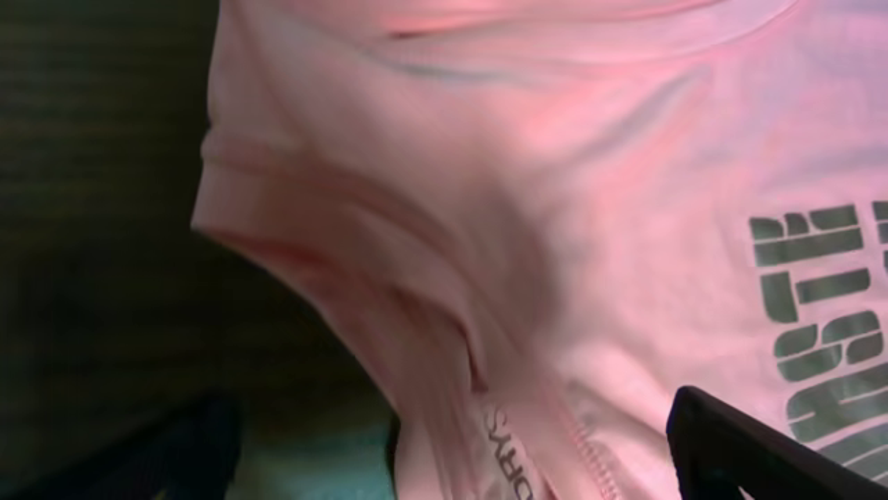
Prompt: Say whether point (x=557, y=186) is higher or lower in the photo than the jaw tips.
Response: higher

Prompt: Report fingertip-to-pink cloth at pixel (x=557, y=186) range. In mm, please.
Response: about 76 millimetres

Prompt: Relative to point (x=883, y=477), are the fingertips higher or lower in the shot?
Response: higher

